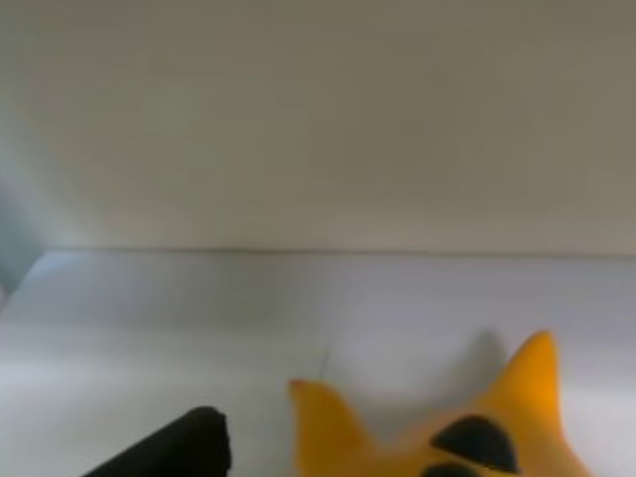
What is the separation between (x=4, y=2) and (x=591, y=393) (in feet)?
0.760

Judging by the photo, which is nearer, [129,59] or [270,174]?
[129,59]

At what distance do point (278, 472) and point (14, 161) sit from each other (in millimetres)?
168

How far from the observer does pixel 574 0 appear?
0.166 metres

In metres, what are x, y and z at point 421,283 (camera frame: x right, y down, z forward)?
(0.043, 0.019, 0.246)

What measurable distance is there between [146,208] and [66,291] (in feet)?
0.189

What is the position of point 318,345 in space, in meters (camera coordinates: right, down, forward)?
(0.001, 0.042, 0.238)

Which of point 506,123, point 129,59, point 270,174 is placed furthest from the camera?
point 270,174

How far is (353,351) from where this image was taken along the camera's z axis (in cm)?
23.2

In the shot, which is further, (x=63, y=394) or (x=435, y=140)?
(x=63, y=394)

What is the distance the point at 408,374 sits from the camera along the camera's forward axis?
8.64 inches

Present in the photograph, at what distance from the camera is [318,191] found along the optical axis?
24.3cm

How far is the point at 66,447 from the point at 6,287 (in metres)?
0.096

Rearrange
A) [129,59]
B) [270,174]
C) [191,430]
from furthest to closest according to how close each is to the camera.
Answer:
[270,174]
[129,59]
[191,430]

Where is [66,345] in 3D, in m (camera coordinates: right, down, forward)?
(-0.103, 0.045, 0.271)

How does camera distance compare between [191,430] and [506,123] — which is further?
[506,123]

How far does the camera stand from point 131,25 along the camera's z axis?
211 millimetres

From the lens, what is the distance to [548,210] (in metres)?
0.220

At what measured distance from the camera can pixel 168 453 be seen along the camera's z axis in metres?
0.079

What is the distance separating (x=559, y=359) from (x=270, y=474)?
0.107 m

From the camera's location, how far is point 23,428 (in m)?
0.247

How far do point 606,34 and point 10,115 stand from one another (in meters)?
0.216

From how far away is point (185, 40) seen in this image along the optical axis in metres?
0.209
